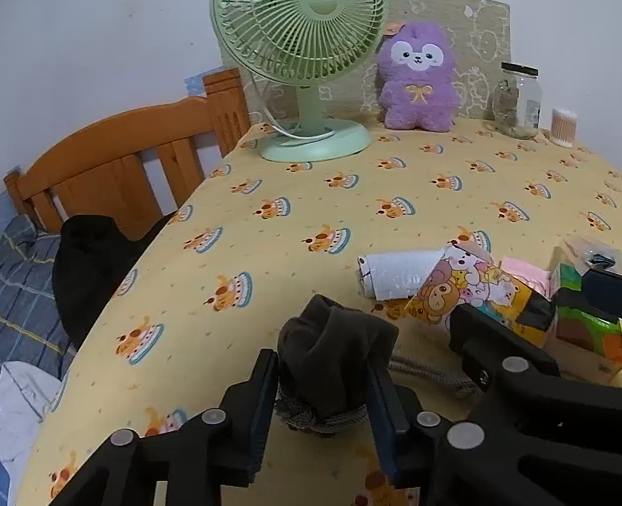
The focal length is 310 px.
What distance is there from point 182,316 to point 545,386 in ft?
0.691

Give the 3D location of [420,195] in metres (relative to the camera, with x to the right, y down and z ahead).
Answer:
(0.110, -0.060, 0.297)

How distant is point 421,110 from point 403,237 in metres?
0.331

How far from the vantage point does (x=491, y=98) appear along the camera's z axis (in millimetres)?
513

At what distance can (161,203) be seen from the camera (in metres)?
0.745

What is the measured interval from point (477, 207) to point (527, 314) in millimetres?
170

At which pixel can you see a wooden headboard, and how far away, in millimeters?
(122,178), 687 millimeters

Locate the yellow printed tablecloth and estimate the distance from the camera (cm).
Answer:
(294, 239), 25.9 cm

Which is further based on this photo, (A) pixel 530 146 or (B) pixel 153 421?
(A) pixel 530 146

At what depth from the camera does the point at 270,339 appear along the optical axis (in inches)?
7.05

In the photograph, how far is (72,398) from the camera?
14.9 centimetres

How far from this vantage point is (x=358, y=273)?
0.704ft

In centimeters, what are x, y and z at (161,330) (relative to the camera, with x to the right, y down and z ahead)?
(-10.5, 5.2, 19.4)

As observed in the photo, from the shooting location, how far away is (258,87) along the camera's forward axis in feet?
1.848

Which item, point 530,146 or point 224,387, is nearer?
point 224,387

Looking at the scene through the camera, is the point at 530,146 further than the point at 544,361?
Yes

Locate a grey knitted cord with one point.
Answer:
[430, 375]

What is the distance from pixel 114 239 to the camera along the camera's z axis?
630 millimetres

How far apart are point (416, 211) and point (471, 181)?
0.104 m

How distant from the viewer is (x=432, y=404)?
0.428 ft
